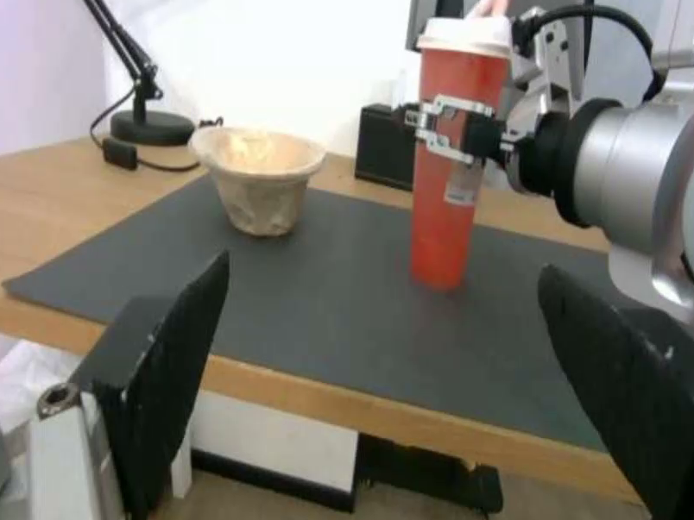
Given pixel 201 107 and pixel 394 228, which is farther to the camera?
pixel 201 107

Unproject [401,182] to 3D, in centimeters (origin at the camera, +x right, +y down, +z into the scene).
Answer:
(9.6, -10.2, 74.2)

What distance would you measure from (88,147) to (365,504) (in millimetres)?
1019

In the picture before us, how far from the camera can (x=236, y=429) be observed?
1.231m

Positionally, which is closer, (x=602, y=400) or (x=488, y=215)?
(x=602, y=400)

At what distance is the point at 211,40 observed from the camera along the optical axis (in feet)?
3.012

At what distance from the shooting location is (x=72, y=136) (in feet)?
3.256

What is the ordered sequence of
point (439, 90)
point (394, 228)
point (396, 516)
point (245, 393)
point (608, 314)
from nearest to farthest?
point (608, 314) < point (245, 393) < point (439, 90) < point (394, 228) < point (396, 516)

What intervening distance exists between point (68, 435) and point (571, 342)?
0.119 metres

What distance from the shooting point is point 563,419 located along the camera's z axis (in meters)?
0.303

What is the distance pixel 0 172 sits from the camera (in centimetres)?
52.9

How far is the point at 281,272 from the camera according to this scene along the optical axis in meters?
0.424

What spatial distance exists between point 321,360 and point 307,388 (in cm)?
2.3

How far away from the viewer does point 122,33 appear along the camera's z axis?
75.3cm

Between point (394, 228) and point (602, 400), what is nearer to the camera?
point (602, 400)

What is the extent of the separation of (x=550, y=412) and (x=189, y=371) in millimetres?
285

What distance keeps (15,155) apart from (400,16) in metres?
0.676

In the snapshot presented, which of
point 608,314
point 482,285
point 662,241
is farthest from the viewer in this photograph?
point 482,285

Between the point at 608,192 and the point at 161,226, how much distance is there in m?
0.421

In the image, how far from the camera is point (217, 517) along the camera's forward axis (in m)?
1.142

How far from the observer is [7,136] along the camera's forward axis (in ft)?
2.799

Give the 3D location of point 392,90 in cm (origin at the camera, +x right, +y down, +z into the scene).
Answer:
(9.4, -26.2, 88.0)

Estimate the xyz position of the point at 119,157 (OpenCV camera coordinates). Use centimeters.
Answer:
(-33.1, -11.2, 61.4)
